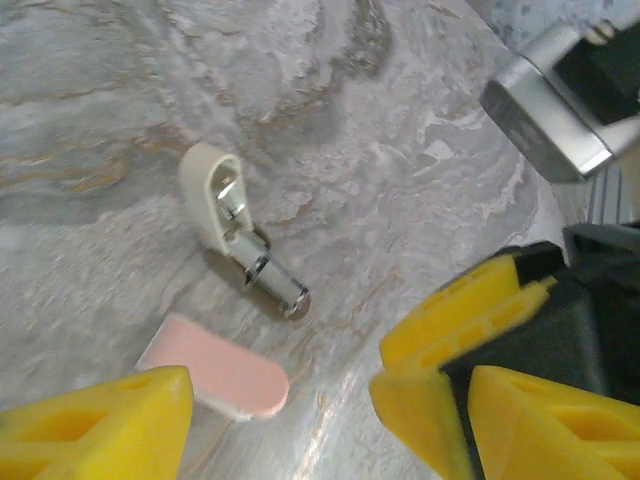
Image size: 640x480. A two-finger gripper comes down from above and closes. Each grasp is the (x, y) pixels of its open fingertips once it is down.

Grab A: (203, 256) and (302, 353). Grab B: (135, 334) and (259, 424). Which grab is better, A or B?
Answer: B

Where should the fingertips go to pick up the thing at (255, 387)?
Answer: [[180, 417], [235, 323]]

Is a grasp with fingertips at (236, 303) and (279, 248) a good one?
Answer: Yes

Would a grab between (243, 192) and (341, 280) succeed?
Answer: No

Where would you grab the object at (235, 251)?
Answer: [[182, 245], [251, 172]]

